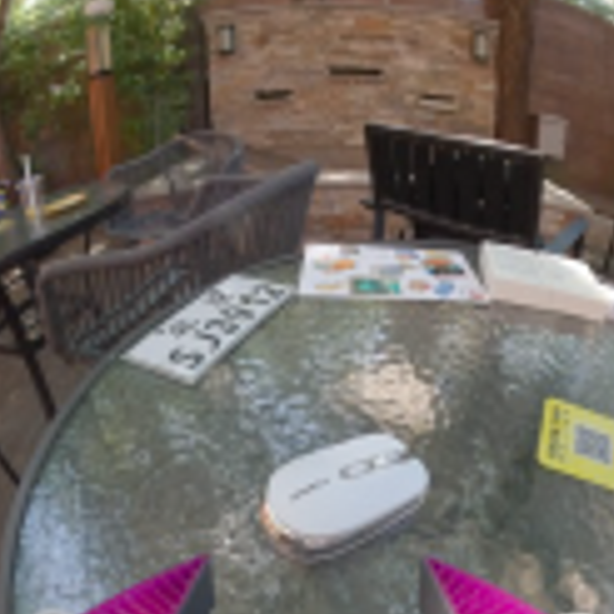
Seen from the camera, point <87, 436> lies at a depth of eleven inches.
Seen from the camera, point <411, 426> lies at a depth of eleven inches.
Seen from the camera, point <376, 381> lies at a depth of thirteen inches.
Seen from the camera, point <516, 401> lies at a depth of twelve inches.
